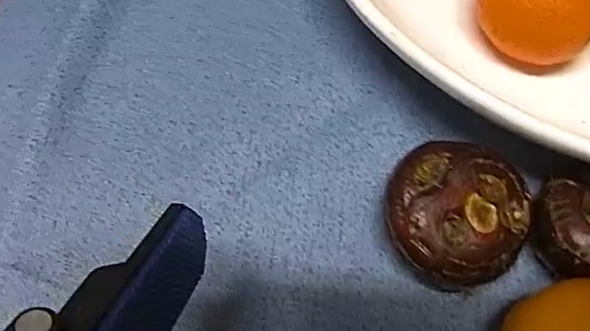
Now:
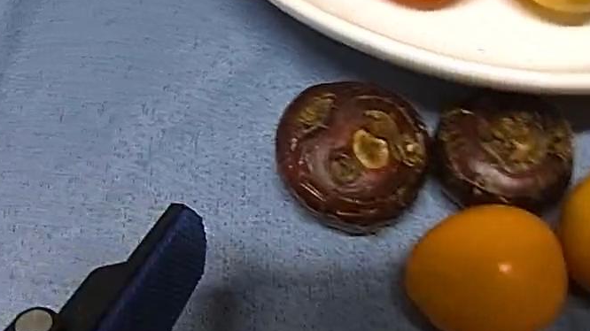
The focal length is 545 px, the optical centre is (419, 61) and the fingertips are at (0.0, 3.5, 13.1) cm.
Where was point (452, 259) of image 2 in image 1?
[544, 323]
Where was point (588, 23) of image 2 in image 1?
out of view
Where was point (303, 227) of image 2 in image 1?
[397, 279]
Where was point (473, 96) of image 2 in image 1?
[574, 168]
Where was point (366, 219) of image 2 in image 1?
[469, 280]
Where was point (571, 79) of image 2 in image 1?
out of view
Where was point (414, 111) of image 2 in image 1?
[521, 177]
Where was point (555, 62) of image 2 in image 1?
out of view
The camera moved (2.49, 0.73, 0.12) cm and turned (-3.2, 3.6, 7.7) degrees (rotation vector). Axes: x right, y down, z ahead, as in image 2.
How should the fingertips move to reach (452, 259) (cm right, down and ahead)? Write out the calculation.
In image 1: (544, 323)
Lens distortion: too large to triangulate
Estimated depth: about 11.7 cm
Right of the camera: about 0.7 cm
Down from the camera: about 4.5 cm
From the fingertips = (right, down, depth) - fingertips = (0.7, 4.5, 11.7) - (0.0, 3.5, 13.1) = (0.7, 1.0, -1.4) cm
If I closed now, would that point be between the fingertips? yes
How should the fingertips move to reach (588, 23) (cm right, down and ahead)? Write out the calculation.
In image 1: out of view, so can't triangulate
Estimated depth: about 19.1 cm
Right of the camera: about 6.2 cm
Down from the camera: about -1.4 cm
From the fingertips = (right, down, depth) - fingertips = (6.2, -1.4, 19.1) - (0.0, 3.5, 13.1) = (6.2, -4.9, 6.0) cm
If I closed now, would that point be between the fingertips? no
